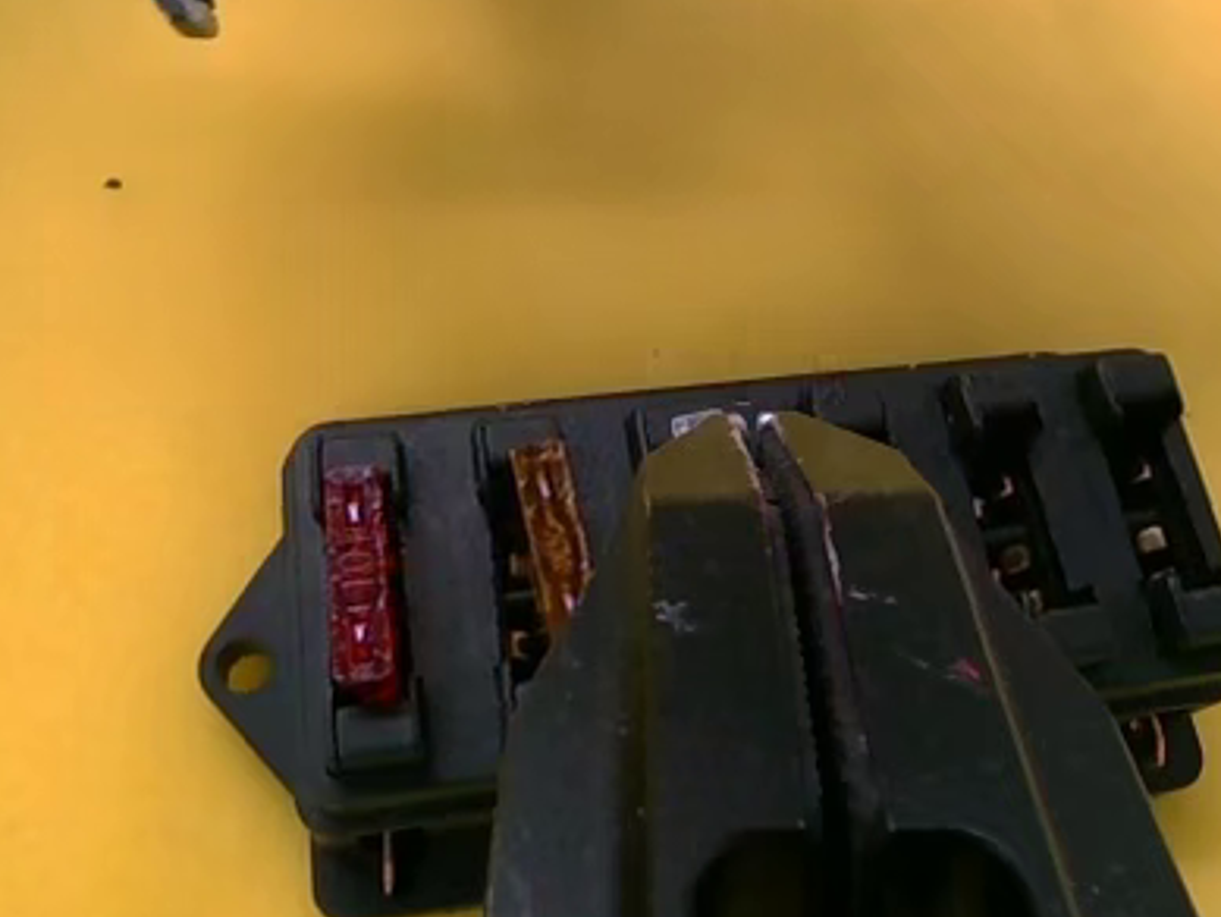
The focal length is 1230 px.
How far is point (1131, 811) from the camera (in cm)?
6.0
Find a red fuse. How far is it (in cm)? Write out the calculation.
Pixel: (365, 566)
Endpoints: (356, 466), (369, 704)
Size in the image = √((369 − 356)² + (704 − 466)²) = 238 px
Real size ≈ 2.1 cm
Depth = focal length × real size ÷ size in the image = 1230 × 2.1 ÷ 238 = 10.9 cm
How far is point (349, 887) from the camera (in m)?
0.106
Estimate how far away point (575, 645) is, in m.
0.069
